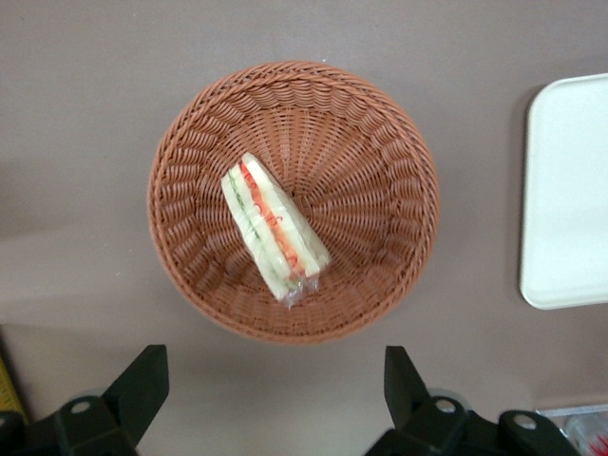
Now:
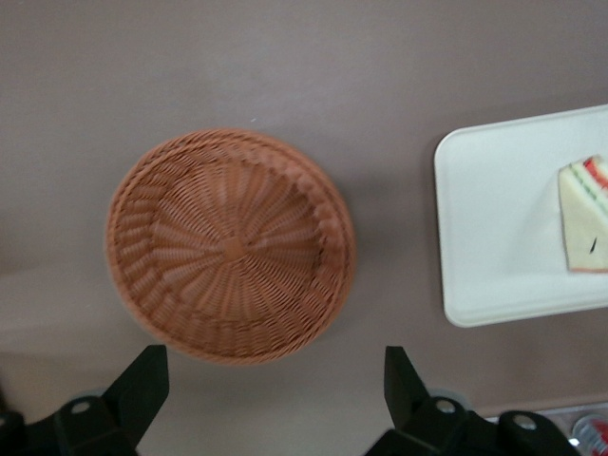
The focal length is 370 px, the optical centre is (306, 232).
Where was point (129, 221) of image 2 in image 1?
[176, 173]
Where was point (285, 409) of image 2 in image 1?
[332, 396]
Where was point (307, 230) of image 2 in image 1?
[378, 192]
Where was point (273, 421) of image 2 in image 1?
[318, 409]
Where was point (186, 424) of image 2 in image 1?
[221, 410]
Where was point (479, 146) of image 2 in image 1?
[580, 101]
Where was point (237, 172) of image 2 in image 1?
[303, 121]
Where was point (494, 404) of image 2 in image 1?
[560, 394]
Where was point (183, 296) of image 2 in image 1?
[229, 266]
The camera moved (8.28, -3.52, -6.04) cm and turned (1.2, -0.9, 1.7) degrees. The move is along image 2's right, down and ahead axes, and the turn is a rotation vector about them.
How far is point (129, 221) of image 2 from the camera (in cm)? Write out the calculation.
Match in image 1: (176, 173)
Lens distortion: small
Corrected for the turn = (176, 173) rotated by (-1.2, 0.9, -1.7) degrees = (181, 185)
Shift in x = 181 − 129 = 52 px
Pixels from centre = 181 − 306 = -125 px
Depth = (focal length × move right − pixels from centre × move ahead) ÷ shift = (370 × 8.28 − (-125) × (-6.04)) ÷ 52 = (3063.6 − 755) ÷ 52 = 2308.6 ÷ 52 = 44.4 cm
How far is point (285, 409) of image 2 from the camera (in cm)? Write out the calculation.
Match in image 1: (332, 396)
Lens distortion: small
Corrected for the turn = (332, 396) rotated by (-1.2, 0.9, -1.7) degrees = (343, 405)
Shift in x = 343 − 285 = 58 px
Pixels from centre = 343 − 306 = 37 px
Depth = (focal length × move right − pixels from centre × move ahead) ÷ shift = (370 × 8.28 − 37 × (-6.04)) ÷ 58 = (3063.6 − (-223.48)) ÷ 58 = 3287.08 ÷ 58 = 56.7 cm
